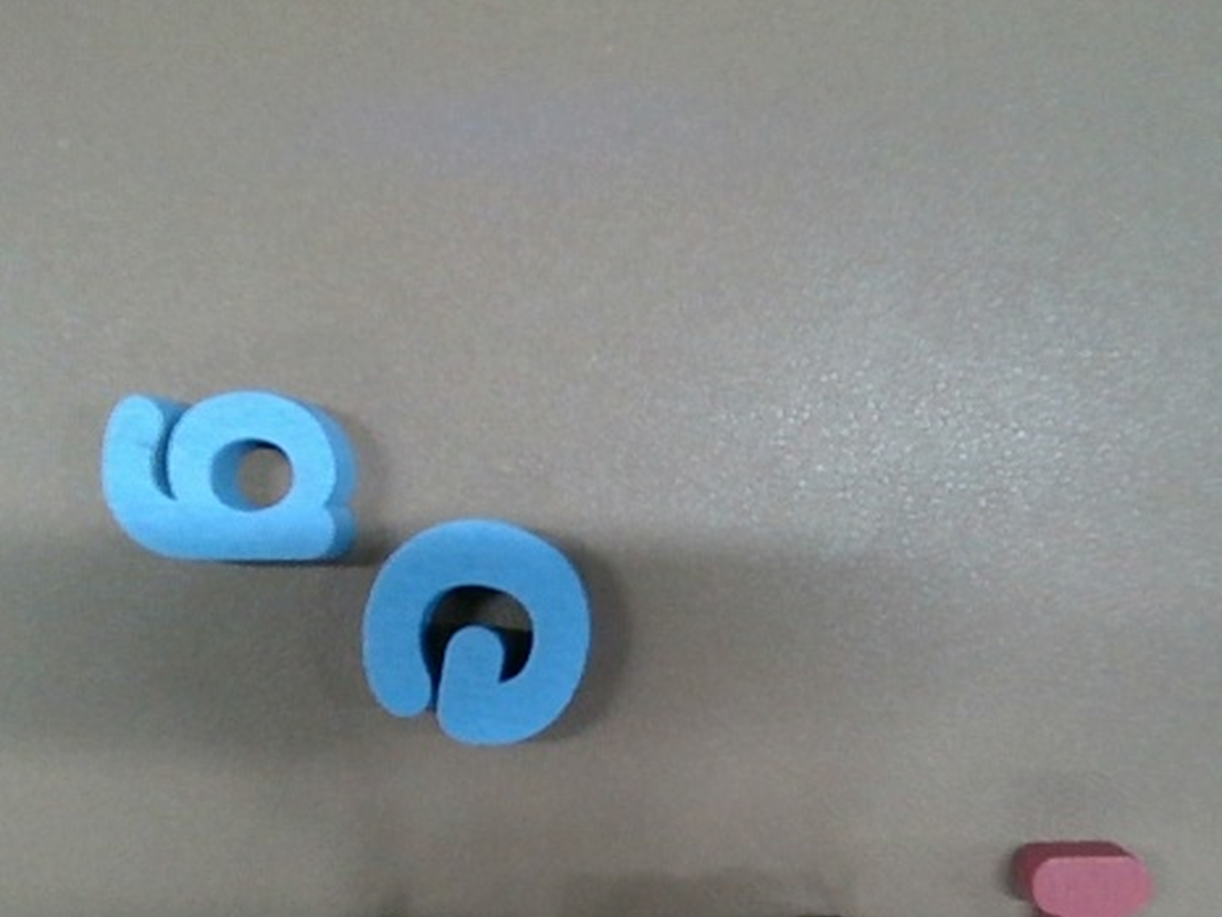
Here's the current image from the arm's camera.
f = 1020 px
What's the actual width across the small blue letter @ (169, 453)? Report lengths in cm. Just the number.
2.3
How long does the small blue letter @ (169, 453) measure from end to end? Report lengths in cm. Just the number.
3.4
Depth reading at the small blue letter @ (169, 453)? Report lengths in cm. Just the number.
14.0
